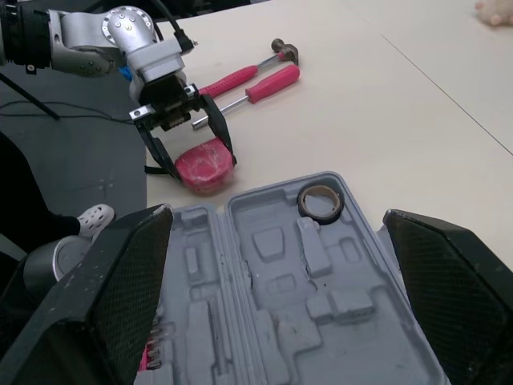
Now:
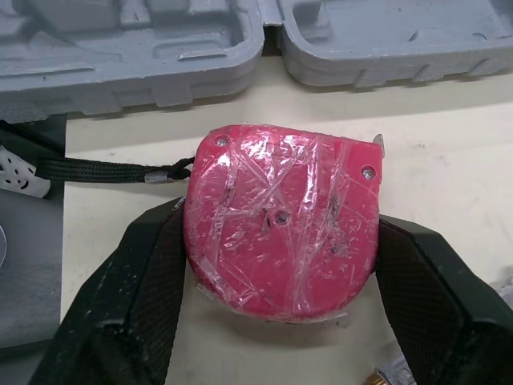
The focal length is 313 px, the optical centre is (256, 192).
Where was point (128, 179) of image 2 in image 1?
moved
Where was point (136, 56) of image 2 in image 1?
out of view
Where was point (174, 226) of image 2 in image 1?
on the gripper
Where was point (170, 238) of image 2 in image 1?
on the gripper
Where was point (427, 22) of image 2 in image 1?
[358, 370]
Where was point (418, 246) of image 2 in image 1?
on the gripper
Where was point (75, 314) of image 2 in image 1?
on the gripper
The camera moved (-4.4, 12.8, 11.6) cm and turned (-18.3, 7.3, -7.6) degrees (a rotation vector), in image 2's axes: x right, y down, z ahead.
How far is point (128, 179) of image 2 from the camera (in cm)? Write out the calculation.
In image 1: it moved, so can't triangulate
Depth by eye ≈ 10.4 cm
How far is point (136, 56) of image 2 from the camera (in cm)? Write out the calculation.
In image 1: out of view, so can't triangulate
Depth by eye ≈ 11.6 cm
